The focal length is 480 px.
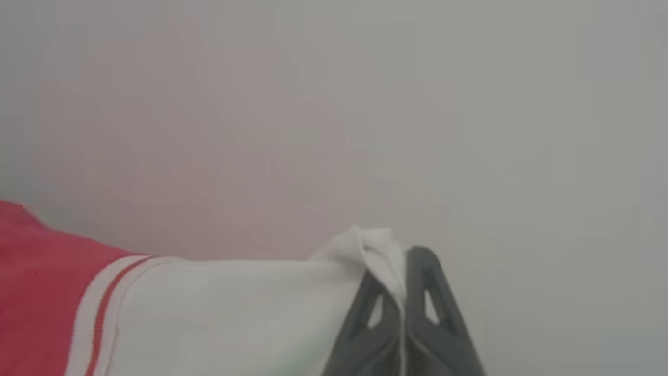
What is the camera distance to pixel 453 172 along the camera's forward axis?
36.0 centimetres

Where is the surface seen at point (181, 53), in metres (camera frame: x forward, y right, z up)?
(0.375, -0.112, 0.101)

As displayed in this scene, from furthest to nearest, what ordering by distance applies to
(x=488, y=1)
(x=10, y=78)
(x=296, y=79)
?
(x=10, y=78), (x=296, y=79), (x=488, y=1)

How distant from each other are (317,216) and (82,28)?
232mm

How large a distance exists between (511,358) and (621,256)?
14.2 cm

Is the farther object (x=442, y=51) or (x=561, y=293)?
(x=561, y=293)

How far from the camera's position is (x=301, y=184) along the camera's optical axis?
40.3 cm

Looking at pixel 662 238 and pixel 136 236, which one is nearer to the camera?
pixel 662 238

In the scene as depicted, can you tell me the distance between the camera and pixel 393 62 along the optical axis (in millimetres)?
332

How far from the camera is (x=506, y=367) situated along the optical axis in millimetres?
437

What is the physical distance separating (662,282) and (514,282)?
0.115 meters

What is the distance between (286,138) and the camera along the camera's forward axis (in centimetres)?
38.5

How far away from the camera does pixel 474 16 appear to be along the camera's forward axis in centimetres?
30.3

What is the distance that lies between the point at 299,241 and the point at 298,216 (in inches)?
1.01

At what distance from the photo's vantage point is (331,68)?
13.68 inches

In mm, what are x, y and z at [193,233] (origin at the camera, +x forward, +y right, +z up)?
(458, -126, -42)

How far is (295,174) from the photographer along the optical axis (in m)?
0.399

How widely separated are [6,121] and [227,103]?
0.705 feet

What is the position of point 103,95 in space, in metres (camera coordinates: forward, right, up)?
(0.413, -0.184, 0.075)

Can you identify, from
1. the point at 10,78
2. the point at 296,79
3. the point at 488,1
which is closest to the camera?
the point at 488,1

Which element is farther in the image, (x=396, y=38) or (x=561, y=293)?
(x=561, y=293)

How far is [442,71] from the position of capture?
326mm

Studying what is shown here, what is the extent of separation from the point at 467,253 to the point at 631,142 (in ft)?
0.495
